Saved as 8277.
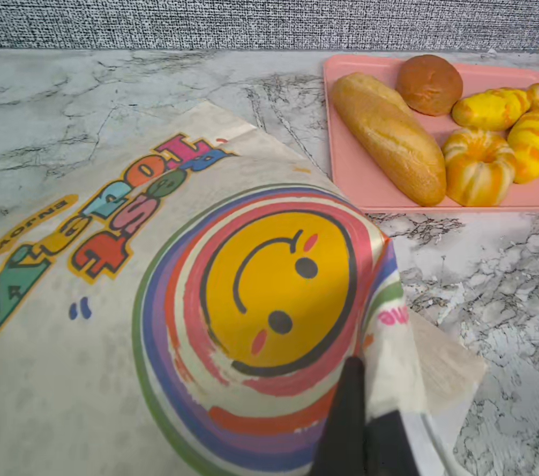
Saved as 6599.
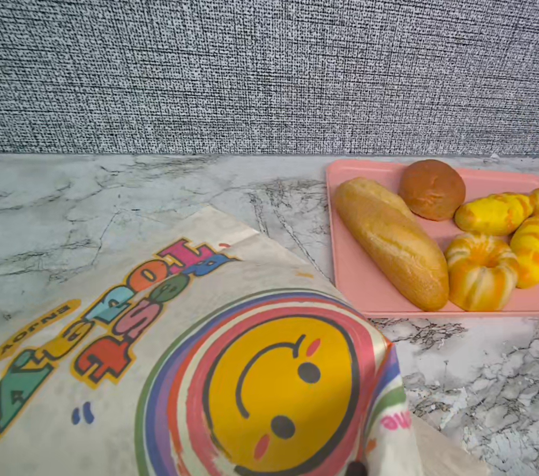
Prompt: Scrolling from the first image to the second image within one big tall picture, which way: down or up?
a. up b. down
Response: a

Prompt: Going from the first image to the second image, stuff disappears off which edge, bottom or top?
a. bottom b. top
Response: a

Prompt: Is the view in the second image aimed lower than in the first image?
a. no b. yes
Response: a

